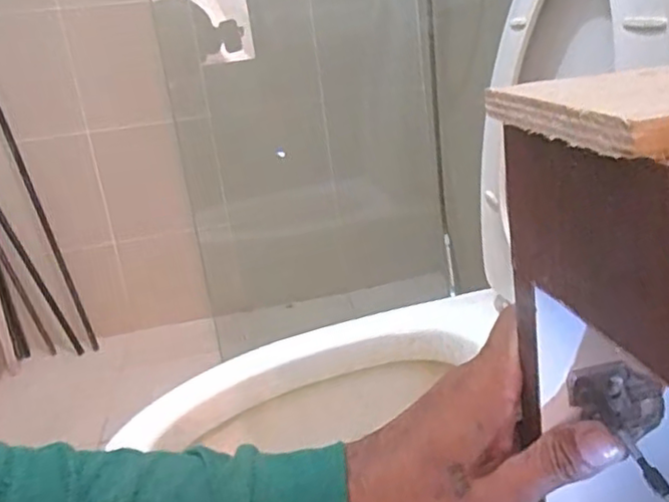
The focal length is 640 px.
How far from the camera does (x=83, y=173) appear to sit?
170.0 cm

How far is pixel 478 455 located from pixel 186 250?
1.58 metres

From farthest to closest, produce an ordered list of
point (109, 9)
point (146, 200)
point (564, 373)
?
point (146, 200)
point (109, 9)
point (564, 373)

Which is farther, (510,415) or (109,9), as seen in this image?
(109,9)

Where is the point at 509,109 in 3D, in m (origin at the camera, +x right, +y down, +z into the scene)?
(0.072, -0.058, 0.254)

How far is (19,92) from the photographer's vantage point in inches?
63.11

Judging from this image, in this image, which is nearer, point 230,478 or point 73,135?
point 230,478

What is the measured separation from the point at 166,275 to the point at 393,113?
0.77 meters

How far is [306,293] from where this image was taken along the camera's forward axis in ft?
6.31

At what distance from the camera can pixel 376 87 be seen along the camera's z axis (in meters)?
1.64

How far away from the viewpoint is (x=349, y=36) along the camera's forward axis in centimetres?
165.3

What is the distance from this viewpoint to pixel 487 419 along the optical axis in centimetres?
30.2

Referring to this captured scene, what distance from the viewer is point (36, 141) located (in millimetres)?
1655

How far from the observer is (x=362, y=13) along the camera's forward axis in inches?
62.07

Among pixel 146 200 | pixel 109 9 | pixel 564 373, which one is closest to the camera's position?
pixel 564 373

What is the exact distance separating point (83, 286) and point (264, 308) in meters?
0.49

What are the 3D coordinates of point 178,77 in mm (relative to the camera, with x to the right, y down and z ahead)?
(-458, -513, 1891)

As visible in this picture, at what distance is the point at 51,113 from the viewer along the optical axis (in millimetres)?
1639

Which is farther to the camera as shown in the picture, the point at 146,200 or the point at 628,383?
the point at 146,200

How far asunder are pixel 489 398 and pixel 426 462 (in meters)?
0.04

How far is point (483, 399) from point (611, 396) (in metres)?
0.06

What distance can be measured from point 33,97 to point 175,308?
66.8 cm

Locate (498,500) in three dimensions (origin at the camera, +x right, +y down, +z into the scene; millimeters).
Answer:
(75, 113, 293)
